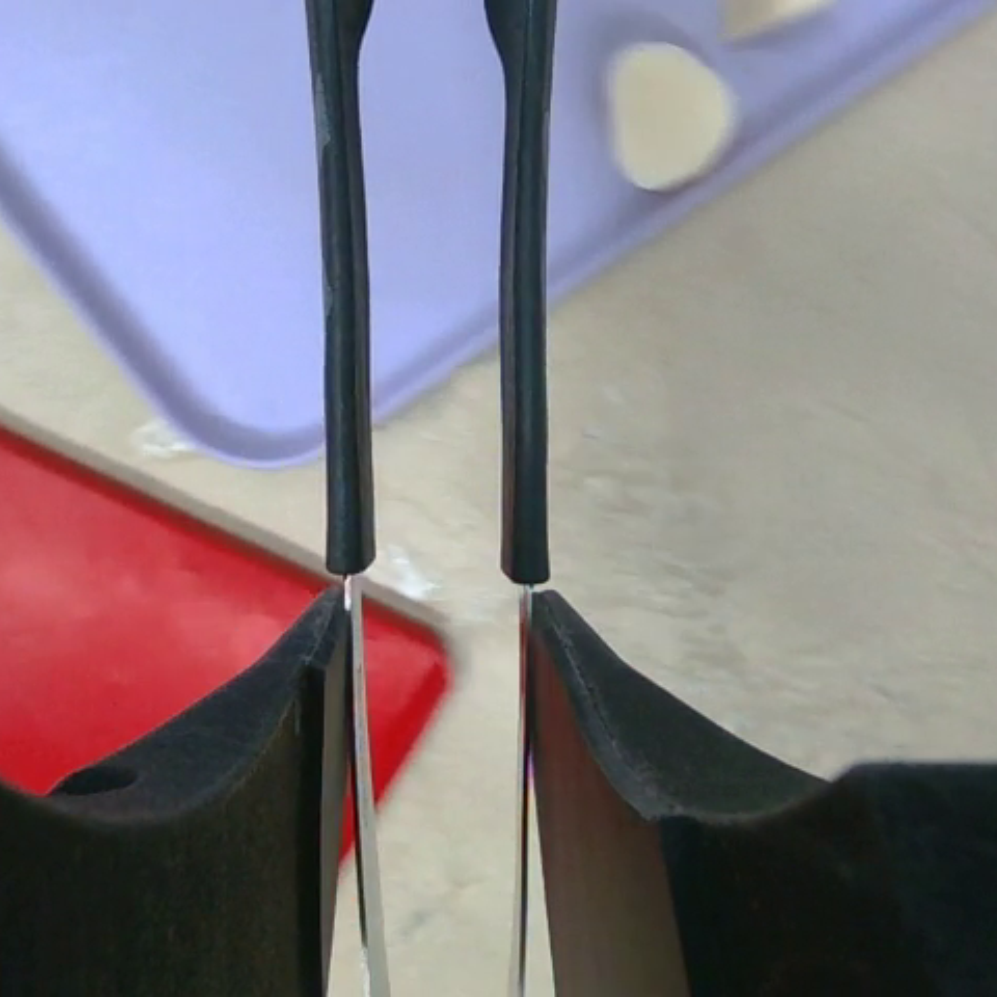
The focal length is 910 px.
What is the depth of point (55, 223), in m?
0.238
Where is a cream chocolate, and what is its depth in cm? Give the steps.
Position in the image: (665, 115)
Edge pixels: (607, 117), (736, 117)
Apparent span = 736 - 607 = 129 px
Real span: about 3.1 cm
Depth = focal length * real span / apparent span = 910 * 3.1 / 129 = 21.9 cm
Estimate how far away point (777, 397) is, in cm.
26.8
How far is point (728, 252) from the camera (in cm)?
25.3
